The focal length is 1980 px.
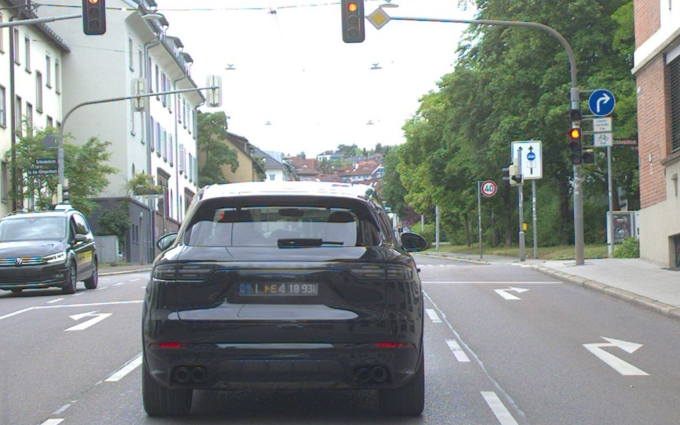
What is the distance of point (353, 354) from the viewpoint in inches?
511

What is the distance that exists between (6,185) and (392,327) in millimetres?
61995

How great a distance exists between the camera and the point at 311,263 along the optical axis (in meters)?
13.0

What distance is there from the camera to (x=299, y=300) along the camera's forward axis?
13.0m

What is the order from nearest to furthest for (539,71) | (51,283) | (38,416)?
(38,416) → (51,283) → (539,71)

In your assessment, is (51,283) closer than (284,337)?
No

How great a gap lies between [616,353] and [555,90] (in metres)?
50.9

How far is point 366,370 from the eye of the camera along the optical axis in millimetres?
12726

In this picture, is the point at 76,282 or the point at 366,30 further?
the point at 366,30

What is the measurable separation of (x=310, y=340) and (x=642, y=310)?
1545 centimetres

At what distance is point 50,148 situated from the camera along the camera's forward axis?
3072 inches

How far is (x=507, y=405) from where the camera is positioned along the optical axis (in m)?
15.0

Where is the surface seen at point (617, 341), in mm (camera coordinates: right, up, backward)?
(3085, -1421, -21904)

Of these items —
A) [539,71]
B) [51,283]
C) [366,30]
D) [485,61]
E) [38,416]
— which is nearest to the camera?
[38,416]

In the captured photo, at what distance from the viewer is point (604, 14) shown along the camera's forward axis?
6642 centimetres

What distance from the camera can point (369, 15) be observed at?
4360cm

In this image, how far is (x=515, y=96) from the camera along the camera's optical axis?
231ft

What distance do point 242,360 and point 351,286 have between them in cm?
86

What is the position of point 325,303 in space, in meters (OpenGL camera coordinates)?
(-0.10, -0.59, -12.89)

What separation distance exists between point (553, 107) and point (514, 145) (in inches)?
81.8

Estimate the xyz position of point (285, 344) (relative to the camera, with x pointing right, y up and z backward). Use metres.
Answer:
(-0.36, -0.85, -12.87)

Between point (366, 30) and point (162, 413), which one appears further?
point (366, 30)

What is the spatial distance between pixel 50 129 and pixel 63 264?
136 feet
